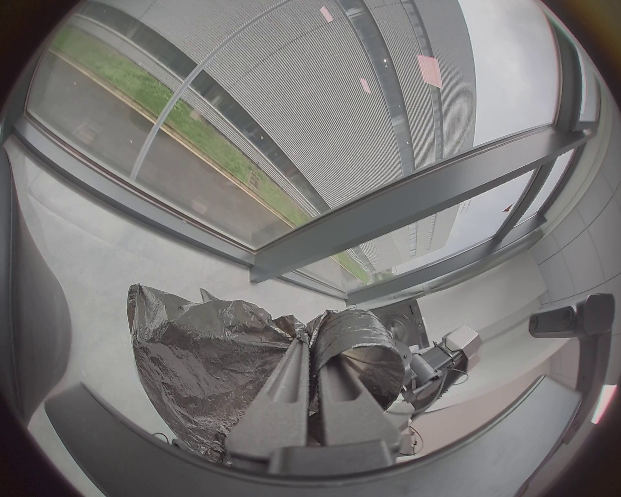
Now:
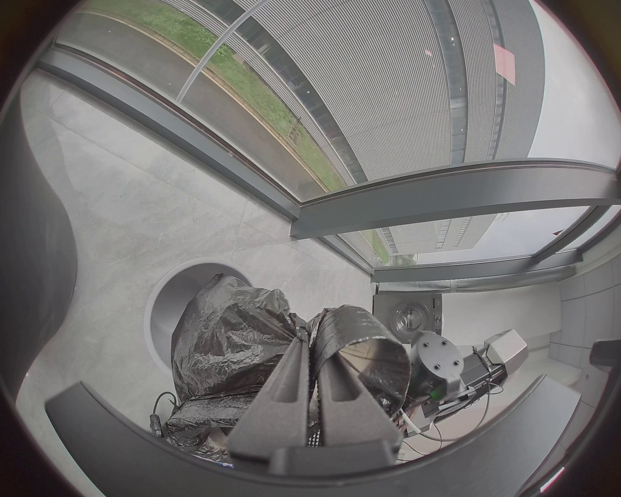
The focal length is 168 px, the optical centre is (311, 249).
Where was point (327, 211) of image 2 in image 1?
[276, 254]
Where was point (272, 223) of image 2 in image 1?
[230, 273]
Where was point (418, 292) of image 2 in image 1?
[394, 304]
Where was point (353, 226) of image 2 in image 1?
[298, 263]
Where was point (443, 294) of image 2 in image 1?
[418, 299]
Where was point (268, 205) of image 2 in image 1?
[225, 258]
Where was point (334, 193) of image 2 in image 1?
[280, 237]
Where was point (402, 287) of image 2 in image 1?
[379, 303]
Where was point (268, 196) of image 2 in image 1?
[222, 250]
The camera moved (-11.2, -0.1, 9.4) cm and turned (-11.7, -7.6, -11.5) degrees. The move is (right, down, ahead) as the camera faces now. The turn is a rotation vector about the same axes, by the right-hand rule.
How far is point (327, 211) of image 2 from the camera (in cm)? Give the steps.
In image 1: (276, 254)
Lens distortion: small
Corrected for the turn = (276, 254) rotated by (11.7, 7.6, 11.5) degrees = (301, 215)
Disparity in x = 301 - 327 = -26 px
Pixels from centre = 301 - 311 = -10 px
Depth = (focal length * move right - pixels from centre * move ahead) / disparity = (168 * (-11.2) - (-10) * 9.4) / (-26) = (-1881.6 - (-94)) / (-26) = -1787.6 / (-26) = 68.8 cm
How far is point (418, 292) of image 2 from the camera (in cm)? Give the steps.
In image 1: (394, 304)
Lens distortion: too large to triangulate
Depth ≈ 175.0 cm
